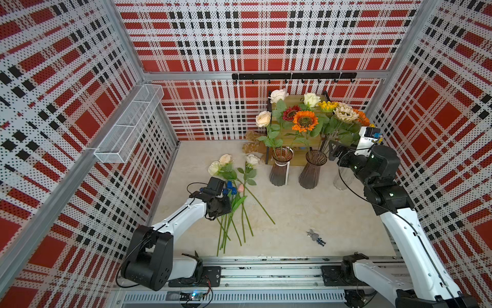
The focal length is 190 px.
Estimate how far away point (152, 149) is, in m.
1.030
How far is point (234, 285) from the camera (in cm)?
74.4
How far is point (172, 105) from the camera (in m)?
1.072
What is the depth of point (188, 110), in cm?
110.8
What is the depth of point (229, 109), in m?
1.109
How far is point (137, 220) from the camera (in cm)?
88.9
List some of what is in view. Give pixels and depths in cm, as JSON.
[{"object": "large cream sunflower", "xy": [344, 111], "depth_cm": 75.6}, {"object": "pale pink rose flower", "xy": [278, 96], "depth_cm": 79.6}, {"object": "red gerbera flower", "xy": [288, 113], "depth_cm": 79.2}, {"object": "white rose flower", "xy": [311, 99], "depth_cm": 80.1}, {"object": "wooden two-tier shelf", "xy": [296, 125], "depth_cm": 70.6}, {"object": "pink glass vase", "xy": [281, 156], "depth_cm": 93.5}]
